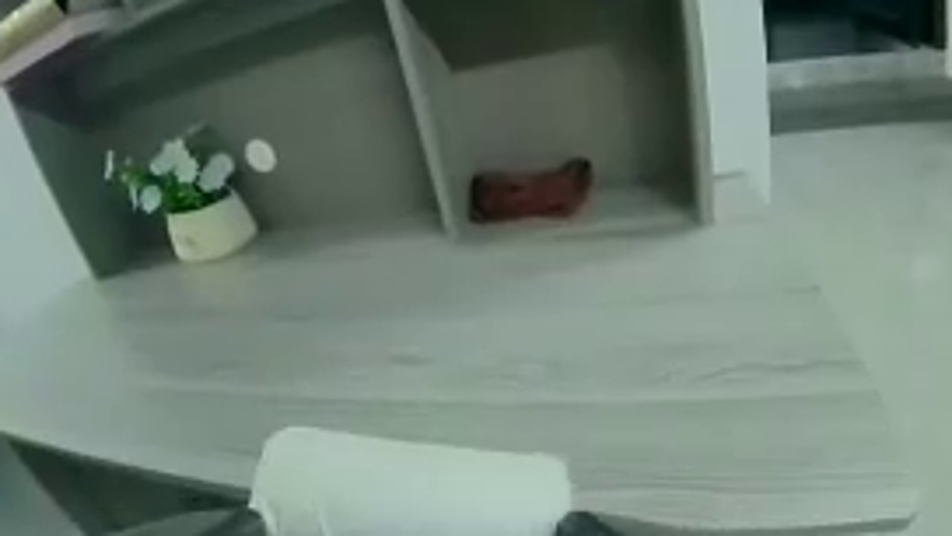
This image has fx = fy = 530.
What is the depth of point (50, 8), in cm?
50.4
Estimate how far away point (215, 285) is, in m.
0.623
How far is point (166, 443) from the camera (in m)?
0.363
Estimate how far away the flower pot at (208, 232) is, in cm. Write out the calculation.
Physical size ≈ 12.0 cm
Opposite edges: (172, 244), (252, 218)
Size in pixels = √((252 − 172)² + (244 − 218)²) = 84 px
Depth = focal length × physical size / size in pixels = 530 × 12.0 / 84 = 75.7 cm
